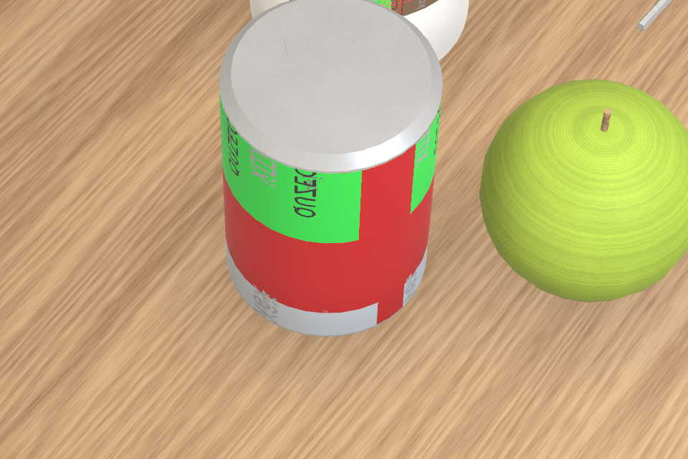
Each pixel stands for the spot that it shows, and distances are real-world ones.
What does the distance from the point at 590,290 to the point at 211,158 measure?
0.16 metres

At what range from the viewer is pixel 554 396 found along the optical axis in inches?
30.42

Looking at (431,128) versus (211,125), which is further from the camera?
(211,125)

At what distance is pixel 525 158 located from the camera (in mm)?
750

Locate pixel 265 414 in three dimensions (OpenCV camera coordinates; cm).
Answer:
(-2.8, 6.5, 76.6)

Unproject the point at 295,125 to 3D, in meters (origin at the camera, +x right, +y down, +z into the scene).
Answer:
(-0.016, -0.033, 0.700)

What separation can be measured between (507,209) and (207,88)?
0.15m

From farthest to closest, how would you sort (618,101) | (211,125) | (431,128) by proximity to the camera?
(211,125) → (618,101) → (431,128)

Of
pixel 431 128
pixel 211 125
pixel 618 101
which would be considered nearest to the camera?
pixel 431 128

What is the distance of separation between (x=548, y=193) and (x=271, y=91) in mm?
106

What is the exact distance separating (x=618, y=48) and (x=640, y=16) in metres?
0.02

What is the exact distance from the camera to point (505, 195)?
2.478ft

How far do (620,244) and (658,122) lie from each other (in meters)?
0.05

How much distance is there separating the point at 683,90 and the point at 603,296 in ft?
0.41

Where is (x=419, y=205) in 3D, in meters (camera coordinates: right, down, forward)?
(0.026, -0.008, 0.741)

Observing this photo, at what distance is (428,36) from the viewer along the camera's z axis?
0.84m

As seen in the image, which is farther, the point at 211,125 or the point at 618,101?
the point at 211,125

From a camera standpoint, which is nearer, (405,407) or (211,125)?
(405,407)

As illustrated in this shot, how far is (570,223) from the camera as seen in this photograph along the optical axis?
2.433ft

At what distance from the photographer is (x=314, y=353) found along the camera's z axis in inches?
30.72

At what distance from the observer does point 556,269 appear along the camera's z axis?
0.75 metres

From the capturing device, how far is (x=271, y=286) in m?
0.76

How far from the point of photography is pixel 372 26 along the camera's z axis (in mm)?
724
